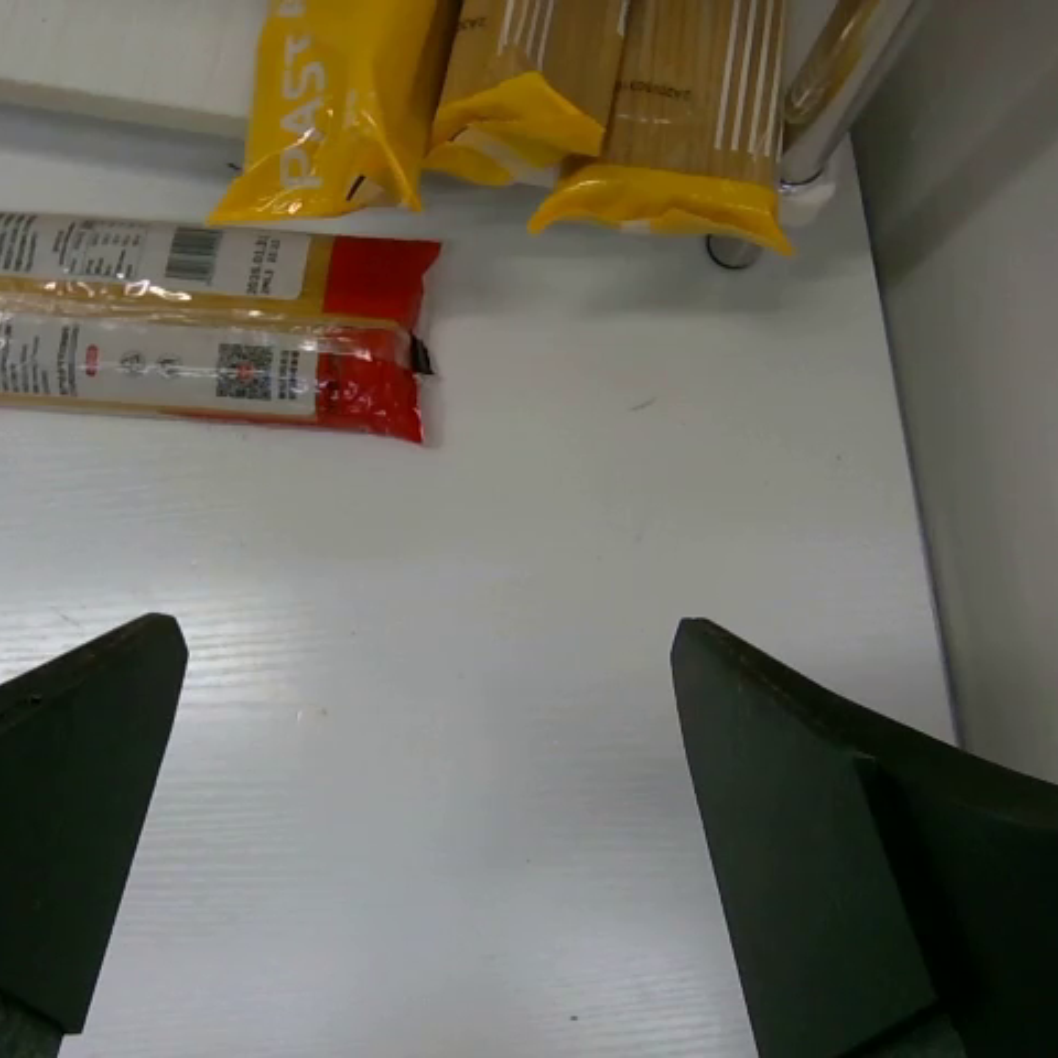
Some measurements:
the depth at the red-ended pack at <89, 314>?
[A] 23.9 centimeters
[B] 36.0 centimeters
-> B
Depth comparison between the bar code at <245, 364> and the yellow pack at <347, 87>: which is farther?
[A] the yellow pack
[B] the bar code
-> B
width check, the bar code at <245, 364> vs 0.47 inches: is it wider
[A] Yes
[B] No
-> A
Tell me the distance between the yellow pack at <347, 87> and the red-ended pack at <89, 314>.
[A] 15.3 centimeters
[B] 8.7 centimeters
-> A
